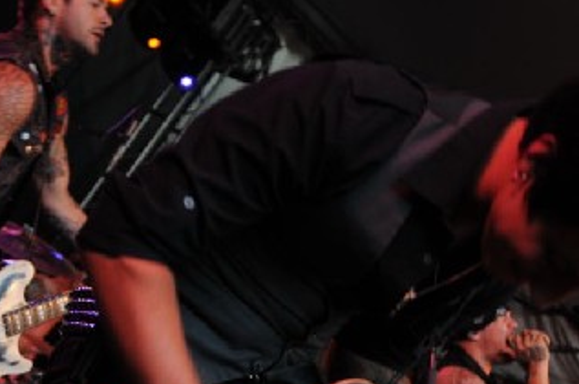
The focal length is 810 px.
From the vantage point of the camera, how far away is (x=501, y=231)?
5.33 ft

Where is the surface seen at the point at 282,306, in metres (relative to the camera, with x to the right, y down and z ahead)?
(-0.02, 0.26, 1.83)

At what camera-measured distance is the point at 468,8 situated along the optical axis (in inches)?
217

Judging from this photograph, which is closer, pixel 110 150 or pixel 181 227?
pixel 181 227

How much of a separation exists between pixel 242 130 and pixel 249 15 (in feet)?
19.4

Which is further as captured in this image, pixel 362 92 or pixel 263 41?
pixel 263 41

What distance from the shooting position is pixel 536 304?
1.83 meters

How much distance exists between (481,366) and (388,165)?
304 centimetres

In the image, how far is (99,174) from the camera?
7.03 metres

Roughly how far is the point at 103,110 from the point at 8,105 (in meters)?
3.70

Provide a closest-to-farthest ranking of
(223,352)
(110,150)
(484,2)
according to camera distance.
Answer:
(223,352)
(484,2)
(110,150)

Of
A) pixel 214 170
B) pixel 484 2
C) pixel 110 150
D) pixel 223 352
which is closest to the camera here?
pixel 214 170

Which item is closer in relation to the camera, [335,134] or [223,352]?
[335,134]

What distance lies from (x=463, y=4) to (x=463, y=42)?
356mm

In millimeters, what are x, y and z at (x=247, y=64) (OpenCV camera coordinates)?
(-369, -1136, 7385)

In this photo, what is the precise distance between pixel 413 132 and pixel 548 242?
0.36 meters

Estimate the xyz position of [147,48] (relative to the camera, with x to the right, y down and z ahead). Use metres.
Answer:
(-1.23, -1.24, 7.22)

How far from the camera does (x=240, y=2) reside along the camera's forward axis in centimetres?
707

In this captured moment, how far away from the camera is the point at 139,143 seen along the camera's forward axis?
24.0 feet

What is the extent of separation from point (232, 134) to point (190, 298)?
46 centimetres

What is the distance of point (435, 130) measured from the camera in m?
1.70

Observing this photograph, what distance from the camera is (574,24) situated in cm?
493

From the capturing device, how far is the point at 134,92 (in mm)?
7288
